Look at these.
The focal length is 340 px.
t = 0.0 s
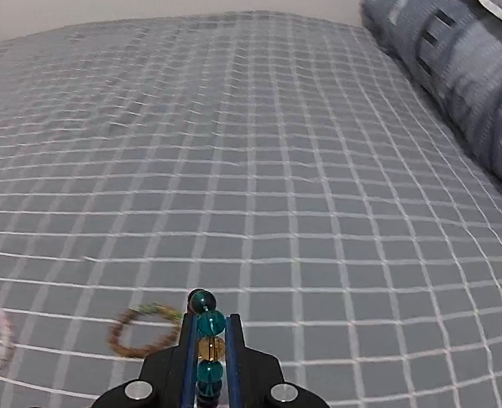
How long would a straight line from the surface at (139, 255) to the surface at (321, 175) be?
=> Close to 264 mm.
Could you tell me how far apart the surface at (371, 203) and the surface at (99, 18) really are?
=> Straight line: 1015 mm.
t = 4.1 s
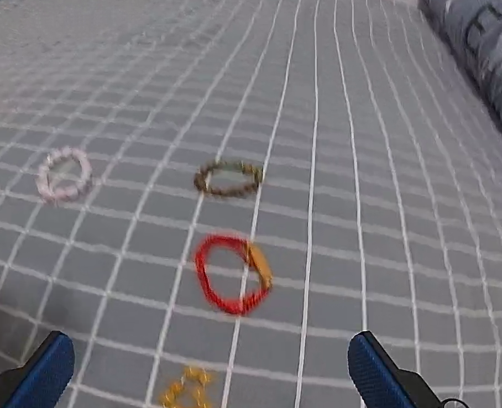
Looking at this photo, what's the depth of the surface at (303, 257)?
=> 278 mm or so.
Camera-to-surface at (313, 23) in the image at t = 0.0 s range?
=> Depth: 916 mm.
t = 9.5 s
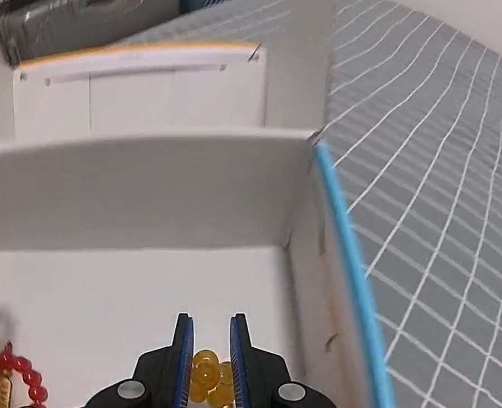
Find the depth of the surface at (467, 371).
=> I'd say 226 mm.
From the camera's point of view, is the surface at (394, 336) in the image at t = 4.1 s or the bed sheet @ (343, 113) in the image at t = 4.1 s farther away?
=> The bed sheet @ (343, 113) in the image at t = 4.1 s is the farther one.
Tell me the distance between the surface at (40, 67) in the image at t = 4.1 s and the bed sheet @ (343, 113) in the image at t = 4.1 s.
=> 513 mm
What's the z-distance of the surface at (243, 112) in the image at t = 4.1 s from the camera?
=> Approximately 426 mm.
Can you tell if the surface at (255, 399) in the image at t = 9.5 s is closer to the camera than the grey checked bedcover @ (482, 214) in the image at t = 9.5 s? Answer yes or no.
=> yes
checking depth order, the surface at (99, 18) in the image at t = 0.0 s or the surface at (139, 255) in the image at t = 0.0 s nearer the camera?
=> The closer one is the surface at (139, 255) in the image at t = 0.0 s.
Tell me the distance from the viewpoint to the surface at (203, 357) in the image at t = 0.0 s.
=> It's roughly 104 mm from the lens.
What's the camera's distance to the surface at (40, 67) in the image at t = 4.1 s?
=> Close to 490 mm.
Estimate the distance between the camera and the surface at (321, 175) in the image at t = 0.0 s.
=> 464 mm from the camera.
